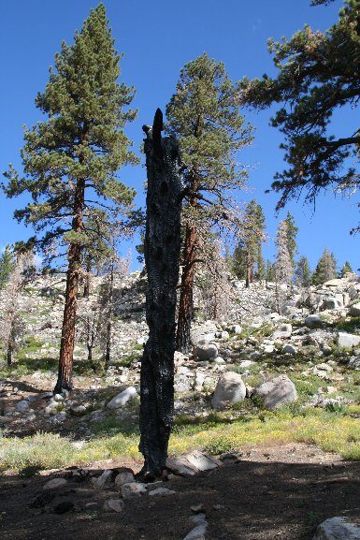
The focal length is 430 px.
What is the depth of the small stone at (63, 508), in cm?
574.2
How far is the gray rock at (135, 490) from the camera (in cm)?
618.8
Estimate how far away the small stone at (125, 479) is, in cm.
693.9
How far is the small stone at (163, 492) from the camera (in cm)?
603.1
